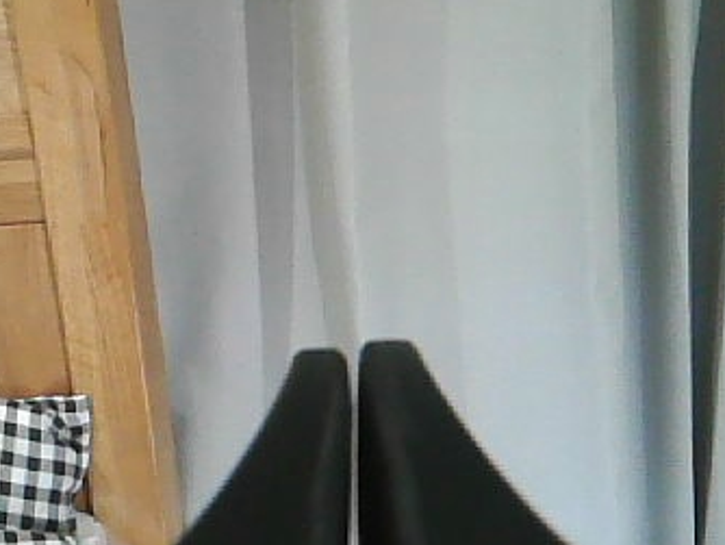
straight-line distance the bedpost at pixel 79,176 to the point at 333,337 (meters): 0.30
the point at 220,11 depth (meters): 0.85
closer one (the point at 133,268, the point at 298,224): point at 133,268
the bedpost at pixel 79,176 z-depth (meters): 0.74
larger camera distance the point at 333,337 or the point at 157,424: point at 333,337
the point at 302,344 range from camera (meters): 0.97
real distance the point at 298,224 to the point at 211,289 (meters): 0.10
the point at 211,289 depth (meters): 0.94
